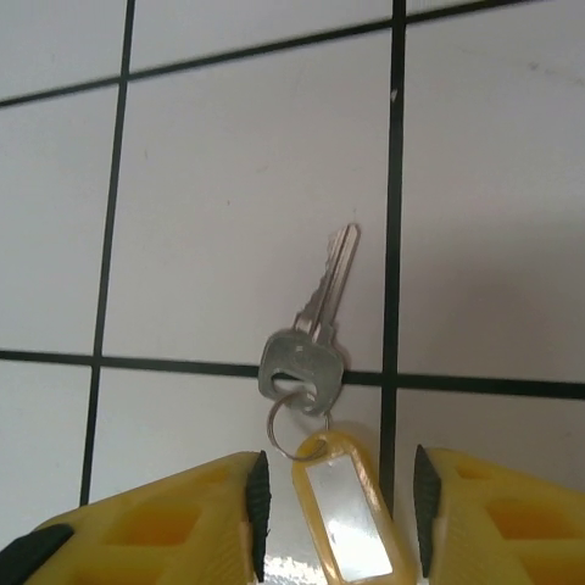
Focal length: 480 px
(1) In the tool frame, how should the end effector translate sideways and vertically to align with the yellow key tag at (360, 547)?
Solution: 0.5 centimeters right, 3.8 centimeters down
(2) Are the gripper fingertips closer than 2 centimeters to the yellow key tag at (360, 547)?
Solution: No
